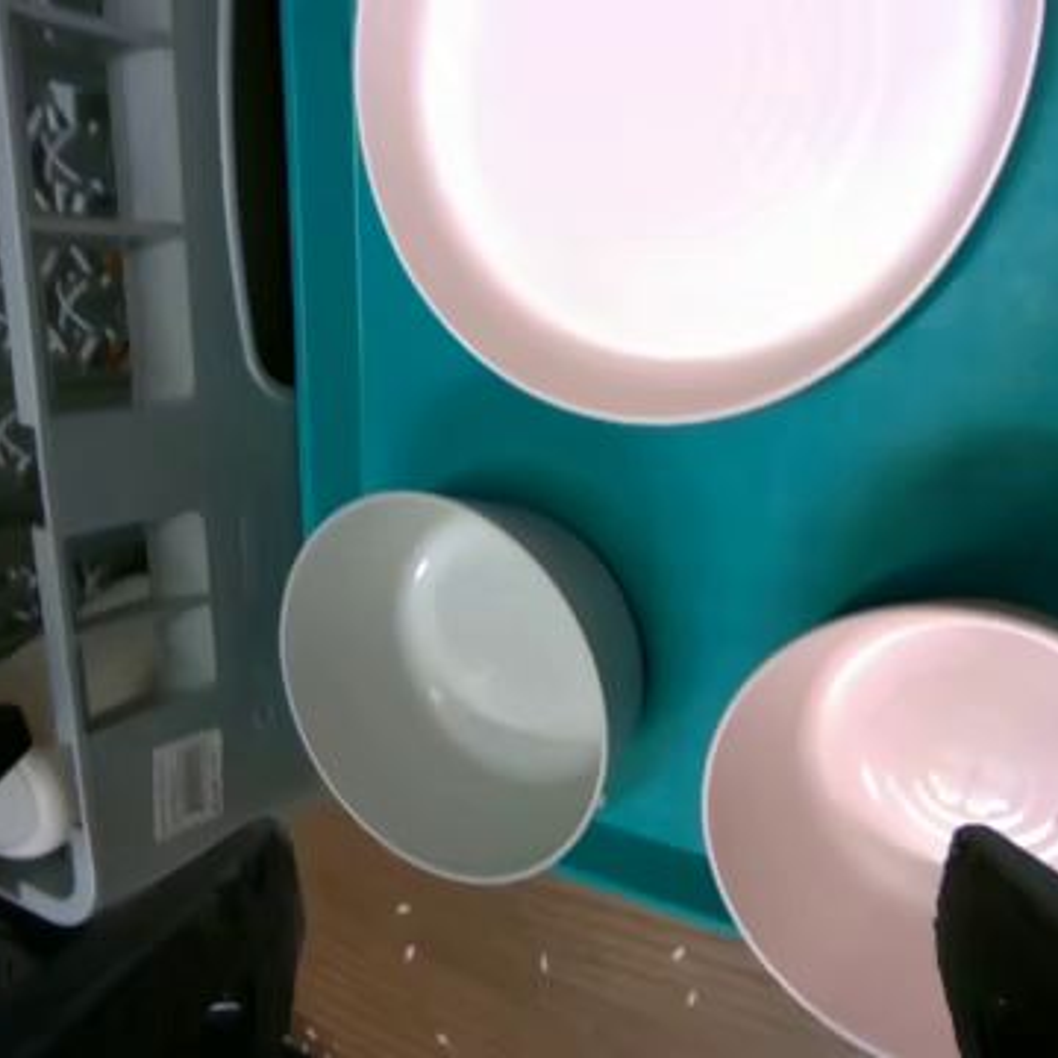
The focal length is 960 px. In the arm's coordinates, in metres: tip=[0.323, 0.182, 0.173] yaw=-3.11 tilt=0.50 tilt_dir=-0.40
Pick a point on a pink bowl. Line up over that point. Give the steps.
Pink bowl: at (938, 718)
Spot straight below the gripper: (922, 523)
Offset right in the image ~ 0.008 m
Offset up in the image ~ -0.051 m
Image right, in the arm's axes = (cos(yaw), sin(yaw)) = (cos(-3.11), sin(-3.11)) = (-1.000, -0.032)
Image up, in the arm's axes = (-sin(yaw), cos(yaw)) = (0.032, -1.000)
Move = offset right * image right + offset up * image up = 0.008 * (-1.000, -0.032) + (-0.051) * (0.032, -1.000) = (-0.010, 0.051) m
Target = tip + move = (0.323, 0.182) + (-0.010, 0.051) = (0.313, 0.233) m
Distance to move = sqrt((-0.010)**2 + 0.051**2) = 0.052 m
Lined up before the move (within 0.02 m)? 0.052 >= 0.02, so no
